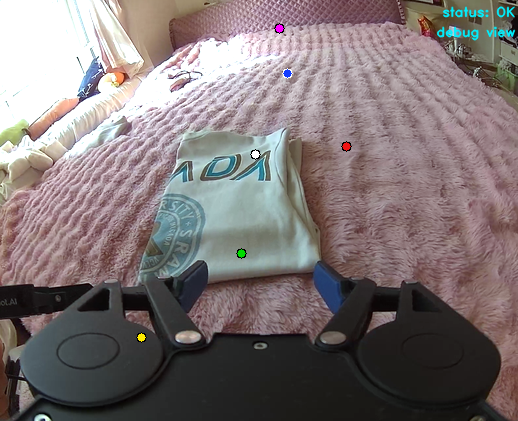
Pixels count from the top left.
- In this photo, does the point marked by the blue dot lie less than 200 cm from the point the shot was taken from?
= Yes
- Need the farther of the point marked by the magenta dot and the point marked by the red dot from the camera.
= point marked by the magenta dot
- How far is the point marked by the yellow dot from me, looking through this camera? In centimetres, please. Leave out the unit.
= 5.2
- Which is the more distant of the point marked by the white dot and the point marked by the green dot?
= point marked by the white dot
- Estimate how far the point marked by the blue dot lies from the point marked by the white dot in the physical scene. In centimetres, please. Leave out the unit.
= 57.3
